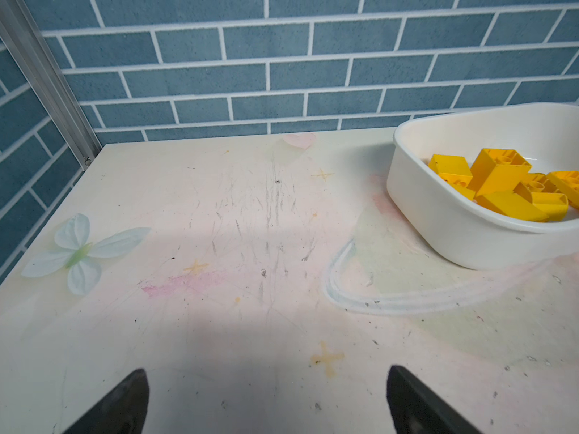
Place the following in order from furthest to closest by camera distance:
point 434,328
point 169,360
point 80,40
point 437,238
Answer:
point 80,40
point 437,238
point 434,328
point 169,360

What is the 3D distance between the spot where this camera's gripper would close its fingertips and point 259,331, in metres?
0.10

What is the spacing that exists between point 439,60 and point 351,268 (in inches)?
14.23

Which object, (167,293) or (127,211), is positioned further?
(127,211)

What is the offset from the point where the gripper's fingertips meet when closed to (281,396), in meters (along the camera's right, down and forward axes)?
(0.004, 0.054, 0.067)

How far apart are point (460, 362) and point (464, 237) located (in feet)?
0.29

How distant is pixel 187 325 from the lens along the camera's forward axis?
0.609ft

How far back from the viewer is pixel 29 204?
0.30 m

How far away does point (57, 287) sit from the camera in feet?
0.67

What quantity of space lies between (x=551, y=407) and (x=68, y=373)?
12.98 inches

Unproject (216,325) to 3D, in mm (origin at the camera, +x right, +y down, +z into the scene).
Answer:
(-60, 83, 187)

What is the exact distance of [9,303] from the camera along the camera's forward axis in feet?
0.63

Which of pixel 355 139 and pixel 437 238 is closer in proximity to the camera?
pixel 437 238

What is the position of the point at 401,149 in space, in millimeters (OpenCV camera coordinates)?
(105, -58, 251)

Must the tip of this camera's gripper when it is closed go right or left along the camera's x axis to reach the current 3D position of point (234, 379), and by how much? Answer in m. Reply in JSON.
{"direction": "left", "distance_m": 0.030}

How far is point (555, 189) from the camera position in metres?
0.28

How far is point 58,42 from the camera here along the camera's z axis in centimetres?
32.3

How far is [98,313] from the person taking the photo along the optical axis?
0.19 meters

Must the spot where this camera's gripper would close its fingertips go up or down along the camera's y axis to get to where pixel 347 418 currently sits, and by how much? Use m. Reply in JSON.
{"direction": "down", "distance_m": 0.061}

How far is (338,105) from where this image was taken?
1.416 ft

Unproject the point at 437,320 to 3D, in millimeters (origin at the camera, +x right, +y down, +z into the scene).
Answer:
(116, 78, 199)

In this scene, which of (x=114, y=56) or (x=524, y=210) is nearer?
(x=524, y=210)

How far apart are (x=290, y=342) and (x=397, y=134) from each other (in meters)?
0.22

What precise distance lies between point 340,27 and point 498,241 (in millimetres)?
322

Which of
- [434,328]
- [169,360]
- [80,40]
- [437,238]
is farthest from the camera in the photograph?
[80,40]

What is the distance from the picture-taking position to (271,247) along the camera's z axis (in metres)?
0.25

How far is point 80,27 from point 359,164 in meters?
0.41
